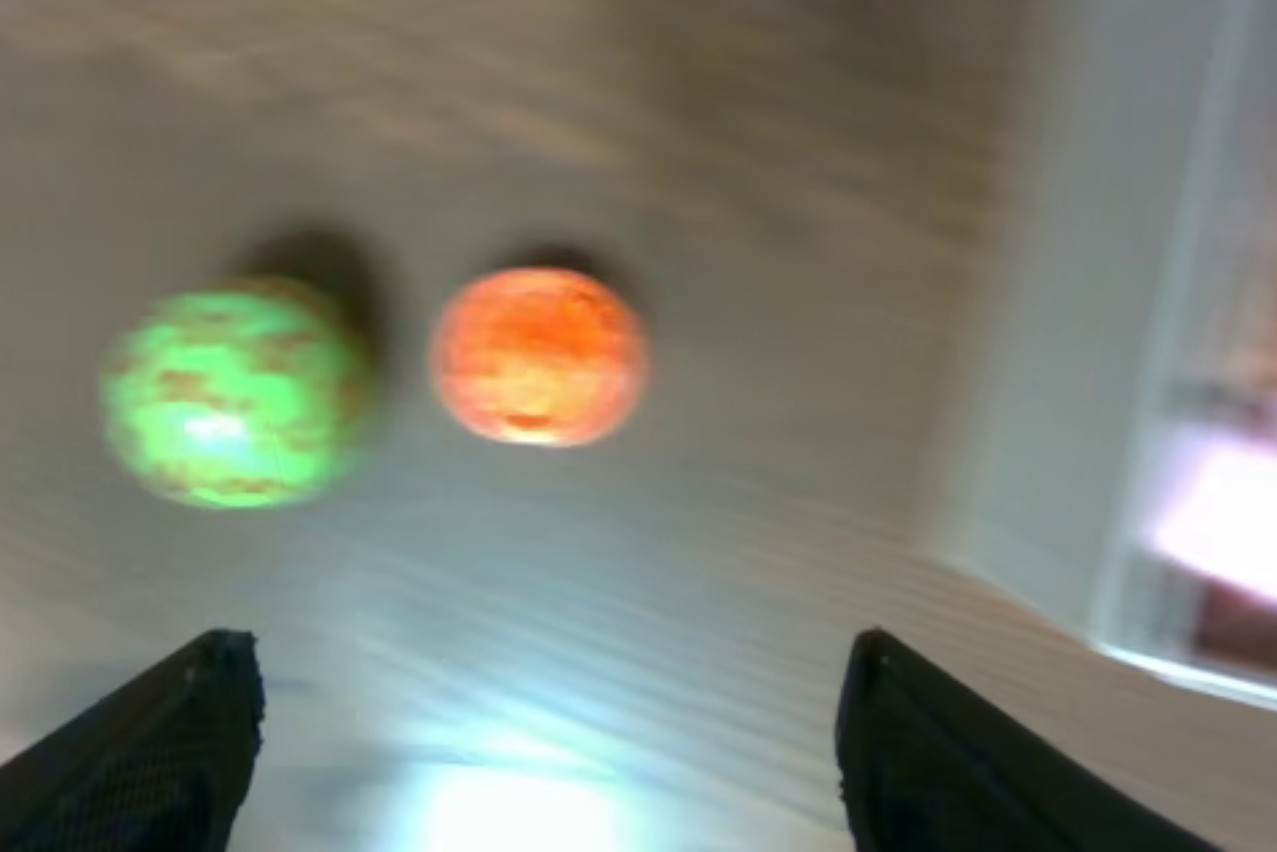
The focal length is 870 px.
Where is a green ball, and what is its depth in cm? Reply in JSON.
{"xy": [239, 379], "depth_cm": 22.0}
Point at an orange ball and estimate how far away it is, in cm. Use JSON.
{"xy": [542, 344], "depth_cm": 25.2}
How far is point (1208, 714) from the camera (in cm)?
26.8
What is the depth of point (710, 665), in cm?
27.8
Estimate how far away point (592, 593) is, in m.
0.280
